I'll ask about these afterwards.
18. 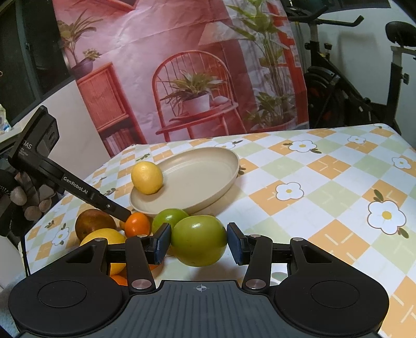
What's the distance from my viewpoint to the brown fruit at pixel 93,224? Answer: 23.4 cm.
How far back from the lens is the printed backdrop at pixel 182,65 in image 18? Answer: 82.4 cm.
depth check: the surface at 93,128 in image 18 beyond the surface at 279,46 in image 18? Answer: Yes.
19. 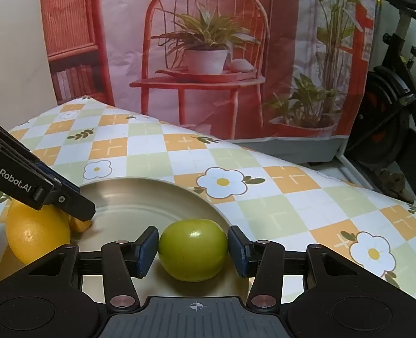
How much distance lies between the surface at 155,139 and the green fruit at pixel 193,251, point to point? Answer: 24.8 cm.
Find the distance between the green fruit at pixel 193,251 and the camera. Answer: 12.4 cm.
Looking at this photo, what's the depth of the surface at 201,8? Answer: 62.0 cm.
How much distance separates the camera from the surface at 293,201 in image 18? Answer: 22.2 cm.
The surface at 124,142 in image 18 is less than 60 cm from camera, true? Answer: No.
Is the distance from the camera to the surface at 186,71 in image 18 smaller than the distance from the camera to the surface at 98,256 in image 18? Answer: No.
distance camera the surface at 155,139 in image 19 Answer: 34.5 cm.
